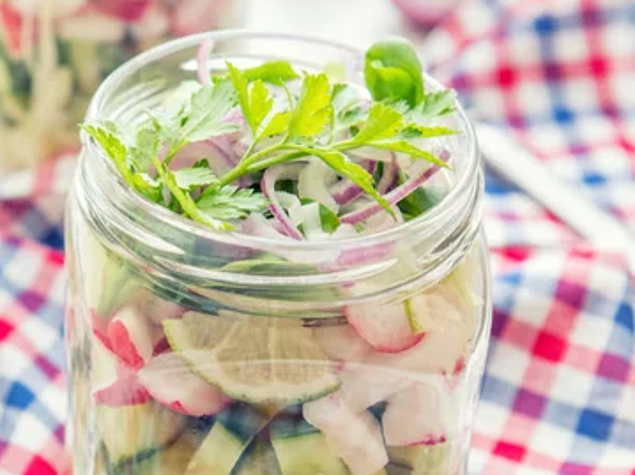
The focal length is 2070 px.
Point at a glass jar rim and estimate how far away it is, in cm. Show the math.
Pixel: (262, 241)
Endpoints: (89, 110), (474, 205)
Size in the image = √((474 - 89)² + (205 - 110)²) = 397 px
True size ≈ 8.3 cm
Distance = focal length × true size / size in the image = 2070 × 8.3 / 397 = 43.3 cm
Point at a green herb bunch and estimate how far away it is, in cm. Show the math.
Pixel: (278, 133)
Endpoints: (115, 168), (451, 94)
Size in the image = √((451 - 115)² + (168 - 94)²) = 344 px
True size ≈ 7.3 cm
Distance = focal length × true size / size in the image = 2070 × 7.3 / 344 = 43.9 cm
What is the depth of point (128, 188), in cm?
43.9
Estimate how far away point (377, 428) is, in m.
0.436
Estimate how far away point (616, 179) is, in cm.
63.7
